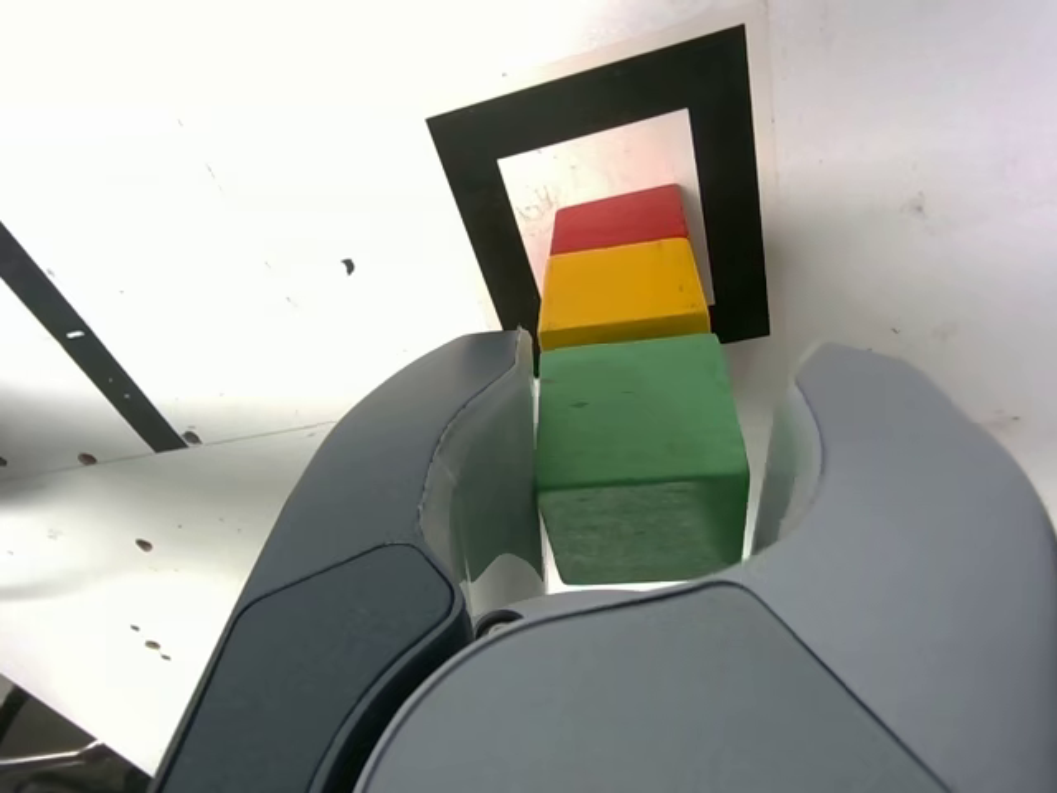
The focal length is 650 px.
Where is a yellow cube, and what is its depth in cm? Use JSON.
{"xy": [625, 293], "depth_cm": 16.0}
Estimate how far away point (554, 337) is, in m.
0.153
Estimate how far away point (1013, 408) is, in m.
0.251
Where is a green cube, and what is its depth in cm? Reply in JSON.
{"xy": [639, 446], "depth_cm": 11.9}
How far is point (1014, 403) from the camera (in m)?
0.249
